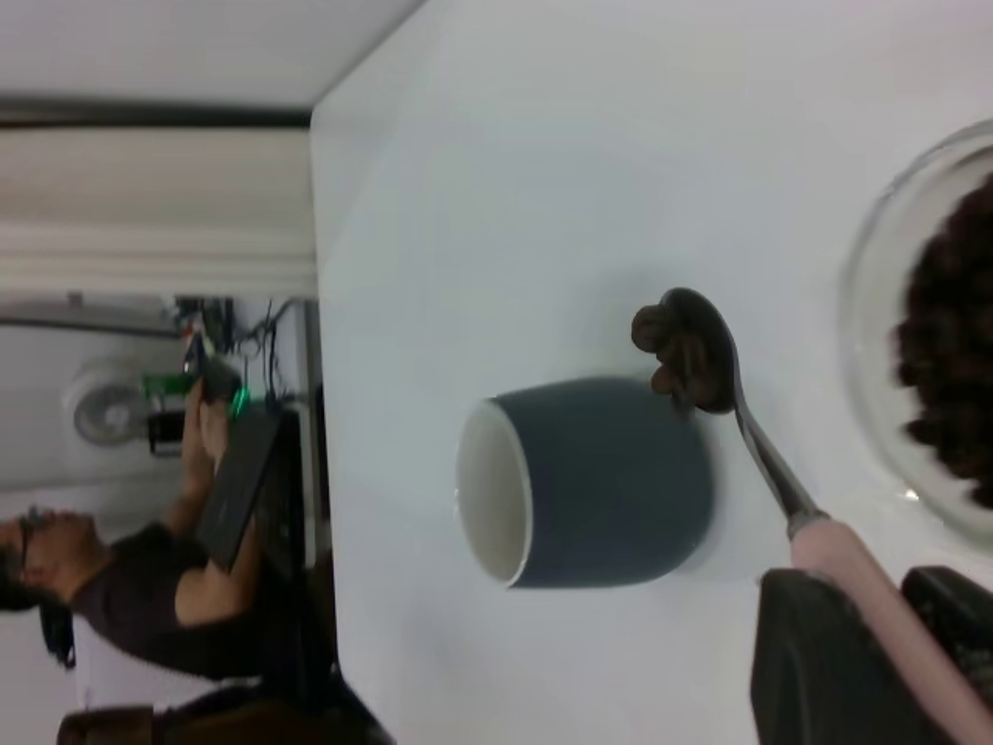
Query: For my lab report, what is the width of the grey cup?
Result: 11.1 cm
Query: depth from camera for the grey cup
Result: 36.0 cm
